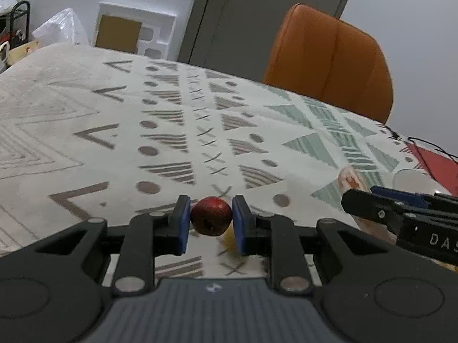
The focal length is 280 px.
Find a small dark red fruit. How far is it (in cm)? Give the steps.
Pixel: (210, 214)
Edges: (193, 207), (228, 225)
Apparent span = √((228 - 193)² + (225 - 207)²) = 39 px
Real span ≈ 1.9 cm
Depth = focal length · real span / apparent span = 280 · 1.9 / 39 = 13.6 cm
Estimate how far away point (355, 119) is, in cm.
49.6
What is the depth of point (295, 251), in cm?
7.5
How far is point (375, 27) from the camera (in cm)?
122.4
